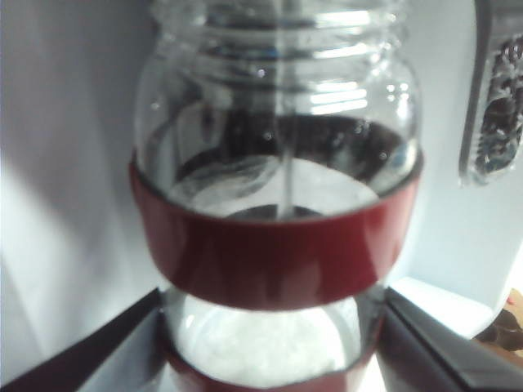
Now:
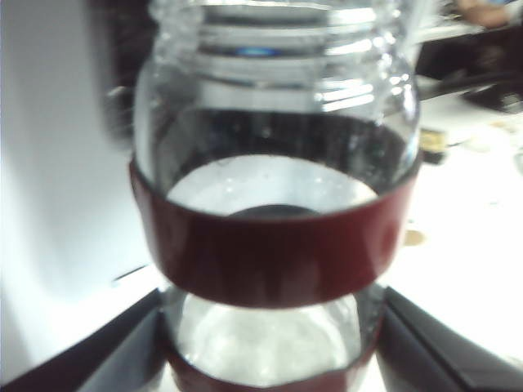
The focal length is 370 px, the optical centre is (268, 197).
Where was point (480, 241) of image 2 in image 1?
out of view
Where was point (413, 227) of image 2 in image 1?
out of view
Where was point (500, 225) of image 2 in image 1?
out of view
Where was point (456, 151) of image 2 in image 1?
out of view
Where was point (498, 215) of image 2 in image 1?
out of view
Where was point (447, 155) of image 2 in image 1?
out of view
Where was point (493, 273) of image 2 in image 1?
out of view
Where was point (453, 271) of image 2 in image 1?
out of view
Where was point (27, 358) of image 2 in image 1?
out of view
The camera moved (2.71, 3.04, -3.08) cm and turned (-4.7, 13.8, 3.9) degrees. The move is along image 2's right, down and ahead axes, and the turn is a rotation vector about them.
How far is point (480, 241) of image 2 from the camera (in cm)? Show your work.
Same point in image 1: out of view, so can't triangulate
Depth by eye ≈ 34.6 cm
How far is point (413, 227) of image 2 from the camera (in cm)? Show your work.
Same point in image 1: out of view, so can't triangulate
Depth by eye ≈ 35.9 cm
